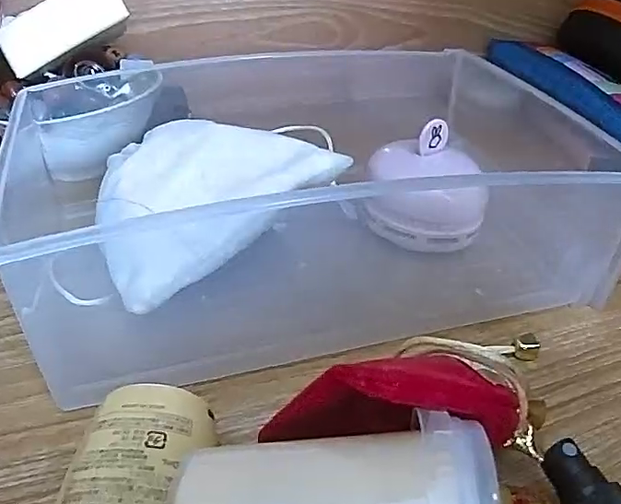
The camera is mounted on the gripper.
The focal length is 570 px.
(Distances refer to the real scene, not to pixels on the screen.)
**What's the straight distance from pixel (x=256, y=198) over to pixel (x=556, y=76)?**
~33.9 cm

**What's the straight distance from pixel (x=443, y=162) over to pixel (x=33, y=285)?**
~19.1 cm

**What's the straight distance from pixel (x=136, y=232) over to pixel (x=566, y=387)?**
~17.4 cm

